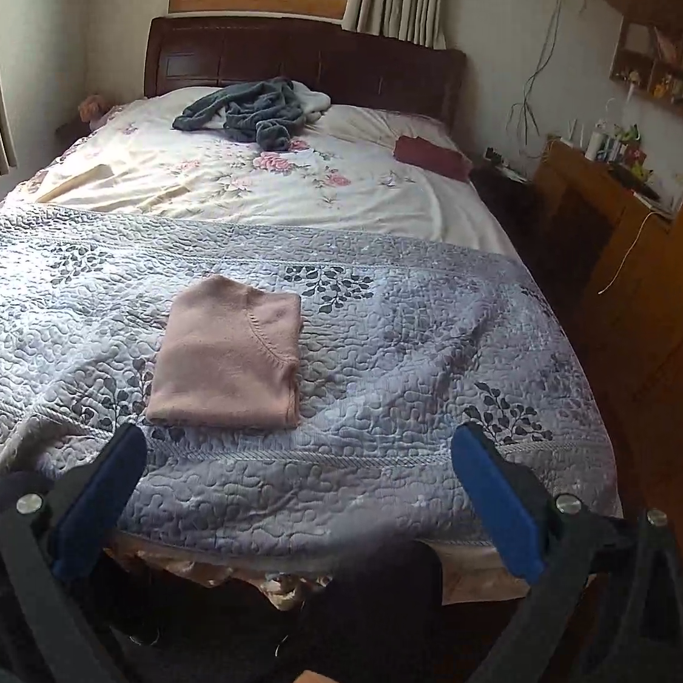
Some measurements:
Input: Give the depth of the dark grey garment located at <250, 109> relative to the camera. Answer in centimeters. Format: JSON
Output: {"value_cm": 141.6}
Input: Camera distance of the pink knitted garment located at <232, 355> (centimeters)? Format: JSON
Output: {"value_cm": 55.3}
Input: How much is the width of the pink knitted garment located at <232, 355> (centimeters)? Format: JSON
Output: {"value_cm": 21.7}
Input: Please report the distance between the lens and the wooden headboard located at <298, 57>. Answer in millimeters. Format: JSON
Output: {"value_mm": 1647}
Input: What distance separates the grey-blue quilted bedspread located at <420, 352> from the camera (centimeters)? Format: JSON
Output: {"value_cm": 65.2}
